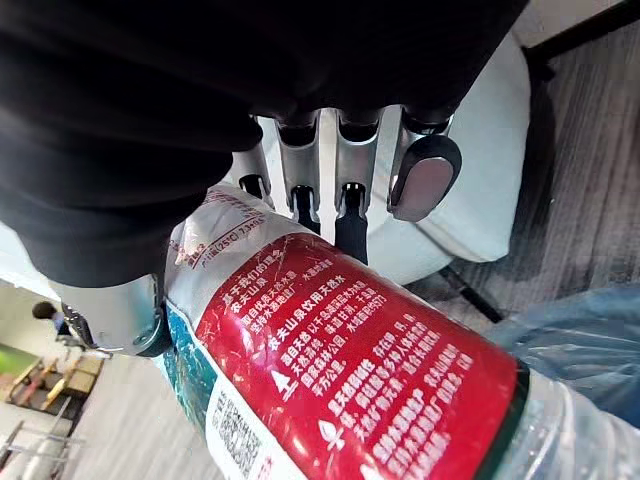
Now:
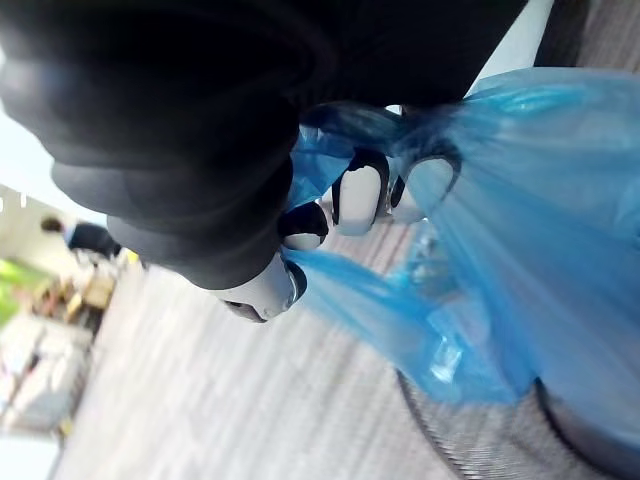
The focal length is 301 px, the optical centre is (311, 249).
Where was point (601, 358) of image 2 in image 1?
out of view
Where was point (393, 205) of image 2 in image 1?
on the gripper
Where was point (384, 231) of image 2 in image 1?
hidden
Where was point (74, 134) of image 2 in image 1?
on the gripper
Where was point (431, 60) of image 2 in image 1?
on the gripper
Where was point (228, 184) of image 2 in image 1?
on the gripper
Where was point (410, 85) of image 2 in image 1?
on the gripper
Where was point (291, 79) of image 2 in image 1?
on the gripper
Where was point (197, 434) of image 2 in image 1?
out of view
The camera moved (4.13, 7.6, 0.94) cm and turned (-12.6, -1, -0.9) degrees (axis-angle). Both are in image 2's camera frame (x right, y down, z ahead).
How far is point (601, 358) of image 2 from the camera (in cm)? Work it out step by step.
Same point in image 1: out of view, so can't triangulate
Depth: about 9.8 cm
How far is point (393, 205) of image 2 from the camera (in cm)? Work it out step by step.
Same point in image 1: it moves with the camera, so can't triangulate
Depth: about 10.6 cm
